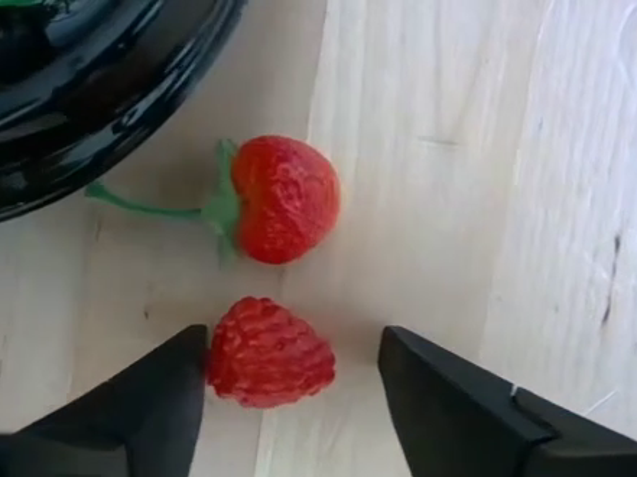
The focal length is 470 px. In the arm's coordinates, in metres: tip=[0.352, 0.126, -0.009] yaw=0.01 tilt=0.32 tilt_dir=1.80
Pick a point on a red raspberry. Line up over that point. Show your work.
Red raspberry: pixel (272, 359)
Spot straight below the gripper: (298, 346)
Gap right in the picture: about -0.006 m
Gap up in the picture: about 0.001 m
Picture right, in the arm's axes = (cos(yaw), sin(yaw)) = (cos(0.01), sin(0.01)) = (1.000, 0.010)
Picture up, in the arm's axes = (-sin(yaw), cos(yaw)) = (-0.010, 1.000)
Move = gap right * picture right + gap up * picture up = -0.006 * (1.000, 0.010) + 0.001 * (-0.010, 1.000) = (-0.006, 0.001) m
Goal = tip + move = (0.352, 0.126) + (-0.006, 0.001) = (0.346, 0.127) m
Length of the move = sqrt((-0.006)^2 + 0.001^2) = 0.006 m
Lined up before moving (within 0.02 m)? 0.006 < 0.02, so yes
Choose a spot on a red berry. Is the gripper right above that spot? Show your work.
Red berry: pixel (285, 178)
Spot straight below the gripper: (298, 346)
Gap right in the picture: about -0.004 m
Gap up in the picture: about 0.036 m
Picture right, in the arm's axes = (cos(yaw), sin(yaw)) = (cos(0.01), sin(0.01)) = (1.000, 0.010)
Picture up, in the arm's axes = (-sin(yaw), cos(yaw)) = (-0.010, 1.000)
Move = gap right * picture right + gap up * picture up = -0.004 * (1.000, 0.010) + 0.036 * (-0.010, 1.000) = (-0.004, 0.036) m
Goal = tip + move = (0.352, 0.126) + (-0.004, 0.036) = (0.348, 0.162) m
Length of the move = sqrt((-0.004)^2 + 0.036^2) = 0.036 m
Lined up (within 0.02 m)? 0.036 >= 0.02, so no
